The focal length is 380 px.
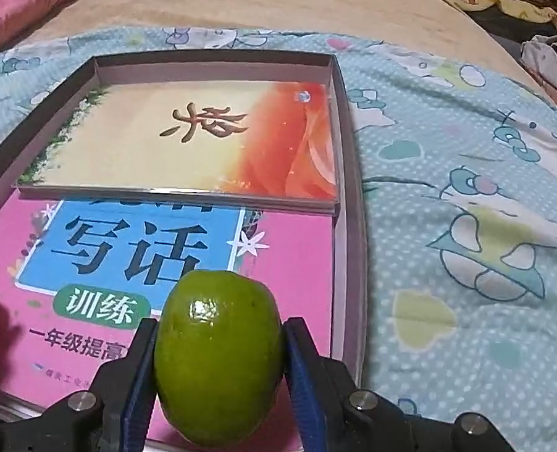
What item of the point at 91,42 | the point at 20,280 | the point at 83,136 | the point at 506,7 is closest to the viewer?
the point at 20,280

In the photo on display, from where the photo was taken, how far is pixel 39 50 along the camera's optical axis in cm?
36.4

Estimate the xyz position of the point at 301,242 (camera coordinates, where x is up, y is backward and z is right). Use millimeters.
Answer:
(-9, -193, 12)

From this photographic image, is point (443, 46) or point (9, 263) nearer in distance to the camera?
point (9, 263)

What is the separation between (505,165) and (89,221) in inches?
11.41

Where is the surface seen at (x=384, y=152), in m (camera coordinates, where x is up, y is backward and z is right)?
(0.049, -0.247, 0.073)

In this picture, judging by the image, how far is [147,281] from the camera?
17.2 centimetres

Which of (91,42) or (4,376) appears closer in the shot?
(4,376)

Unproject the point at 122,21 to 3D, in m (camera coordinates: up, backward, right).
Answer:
(0.303, -0.462, -0.218)

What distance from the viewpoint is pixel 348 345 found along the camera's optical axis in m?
0.133

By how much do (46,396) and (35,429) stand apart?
0.083m

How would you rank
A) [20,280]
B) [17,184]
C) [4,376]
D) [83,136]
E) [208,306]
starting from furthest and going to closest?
[83,136], [17,184], [20,280], [4,376], [208,306]

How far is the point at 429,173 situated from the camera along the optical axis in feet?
0.741

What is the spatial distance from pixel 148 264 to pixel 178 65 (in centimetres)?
20.6

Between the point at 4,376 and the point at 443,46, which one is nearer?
the point at 4,376

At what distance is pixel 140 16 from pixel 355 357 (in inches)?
21.61

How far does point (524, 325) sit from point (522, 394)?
3.9cm

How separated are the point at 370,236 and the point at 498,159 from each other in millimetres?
148

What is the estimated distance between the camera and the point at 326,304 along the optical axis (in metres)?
0.168

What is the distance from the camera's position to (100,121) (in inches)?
10.02

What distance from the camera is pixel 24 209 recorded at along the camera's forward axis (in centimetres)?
20.3

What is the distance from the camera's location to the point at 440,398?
0.140 meters

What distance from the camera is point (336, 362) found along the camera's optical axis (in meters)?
0.096
